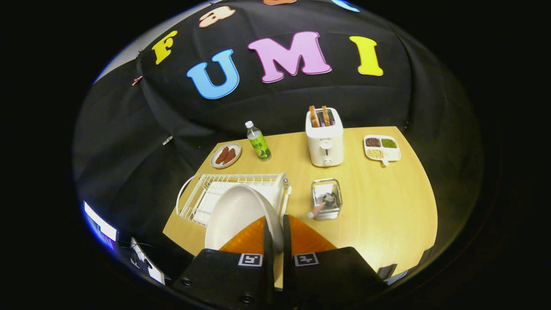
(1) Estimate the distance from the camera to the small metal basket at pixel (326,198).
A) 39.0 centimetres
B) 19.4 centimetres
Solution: A
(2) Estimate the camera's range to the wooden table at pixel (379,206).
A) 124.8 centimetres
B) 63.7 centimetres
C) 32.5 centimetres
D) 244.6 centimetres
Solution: C
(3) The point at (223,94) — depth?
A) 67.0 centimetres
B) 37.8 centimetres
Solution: A
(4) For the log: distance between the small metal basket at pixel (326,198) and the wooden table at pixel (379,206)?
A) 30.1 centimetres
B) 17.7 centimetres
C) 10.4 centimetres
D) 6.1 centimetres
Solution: B
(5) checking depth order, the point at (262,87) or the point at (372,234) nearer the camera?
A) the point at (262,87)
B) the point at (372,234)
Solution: B
